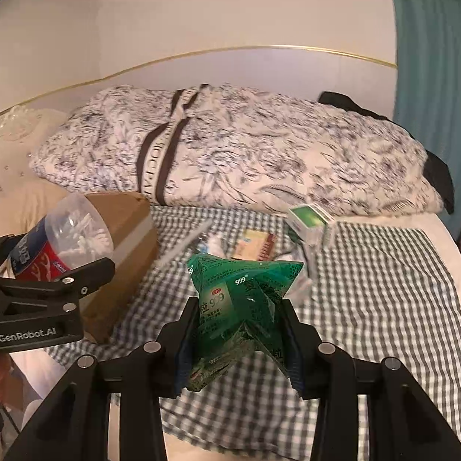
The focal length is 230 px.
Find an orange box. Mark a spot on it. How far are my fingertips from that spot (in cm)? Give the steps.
Where the fingertips would meet: at (241, 308), depth ≈ 12.9 cm
Orange box: at (256, 244), depth ≈ 47.8 cm
Forward = object depth − fingertip depth = 47.8 − 12.9 = 34.9 cm
Right of the fingertips ≈ 3.5 cm
Down from the fingertips ≈ -3.7 cm
Total distance = √(forward² + right² + down²) = √(34.9² + 3.5² + (-3.7)²) = 35.3 cm
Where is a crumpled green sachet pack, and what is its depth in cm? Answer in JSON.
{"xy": [240, 293], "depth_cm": 10.0}
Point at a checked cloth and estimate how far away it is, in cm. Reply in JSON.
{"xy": [381, 285], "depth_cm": 39.8}
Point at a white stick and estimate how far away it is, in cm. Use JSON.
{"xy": [184, 246], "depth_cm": 52.0}
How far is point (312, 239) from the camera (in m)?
0.461
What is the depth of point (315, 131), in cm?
65.0
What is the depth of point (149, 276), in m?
0.450
